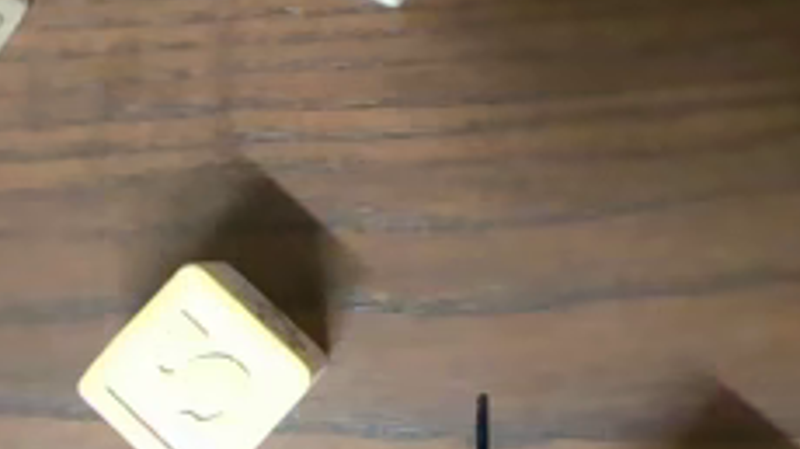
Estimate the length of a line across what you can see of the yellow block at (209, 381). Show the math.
Real span ≈ 3.0 cm
Opposite edges: (137, 315), (265, 433)
Span in pixels = √((265 − 137)² + (433 − 315)²) = 174 px
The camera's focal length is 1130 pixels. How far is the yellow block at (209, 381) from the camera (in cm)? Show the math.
Depth = focal length × real span / span in pixels = 1130 × 3.0 / 174 = 19.5 cm
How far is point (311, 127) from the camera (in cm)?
22.8
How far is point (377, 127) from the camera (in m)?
0.228
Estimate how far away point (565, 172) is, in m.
0.227
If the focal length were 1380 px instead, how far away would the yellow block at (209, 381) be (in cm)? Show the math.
Depth = focal length × real span / span in pixels = 1380 × 3.0 / 174 = 23.8 cm
